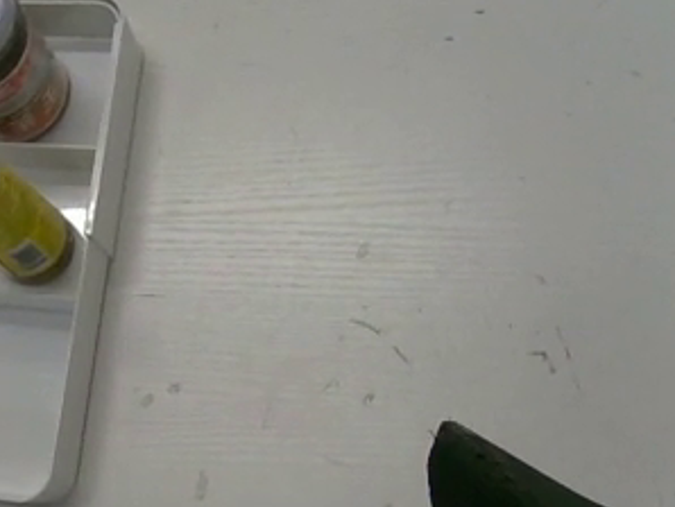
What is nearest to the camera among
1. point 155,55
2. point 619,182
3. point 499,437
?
point 499,437

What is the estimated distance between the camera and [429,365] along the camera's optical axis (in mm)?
446

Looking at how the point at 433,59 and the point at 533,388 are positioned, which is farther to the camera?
the point at 433,59

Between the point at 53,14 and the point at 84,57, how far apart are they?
2.9 cm

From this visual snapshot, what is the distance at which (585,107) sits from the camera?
480 millimetres

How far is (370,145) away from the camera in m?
0.480

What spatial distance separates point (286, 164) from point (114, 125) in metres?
0.093

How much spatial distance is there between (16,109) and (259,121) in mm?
128

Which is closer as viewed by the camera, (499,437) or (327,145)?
(499,437)

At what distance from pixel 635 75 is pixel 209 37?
22.3 centimetres

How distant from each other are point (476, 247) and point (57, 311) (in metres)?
0.219

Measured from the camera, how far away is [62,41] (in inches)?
19.66

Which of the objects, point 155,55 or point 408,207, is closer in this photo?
point 408,207

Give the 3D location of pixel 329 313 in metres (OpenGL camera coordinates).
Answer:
(-0.005, -0.031, -0.455)

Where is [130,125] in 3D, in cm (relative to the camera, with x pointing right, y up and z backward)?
(-11.4, 7.0, -48.4)

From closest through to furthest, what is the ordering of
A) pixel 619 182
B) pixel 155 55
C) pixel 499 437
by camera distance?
pixel 499 437
pixel 619 182
pixel 155 55

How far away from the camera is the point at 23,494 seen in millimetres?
419

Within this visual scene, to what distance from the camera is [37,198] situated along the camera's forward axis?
41.8 cm

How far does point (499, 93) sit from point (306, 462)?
0.214m

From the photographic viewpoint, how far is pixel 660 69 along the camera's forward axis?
0.485m

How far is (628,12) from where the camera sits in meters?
0.494

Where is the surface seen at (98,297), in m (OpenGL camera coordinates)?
(-0.125, -0.023, -0.453)

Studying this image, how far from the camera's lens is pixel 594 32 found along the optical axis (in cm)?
49.2
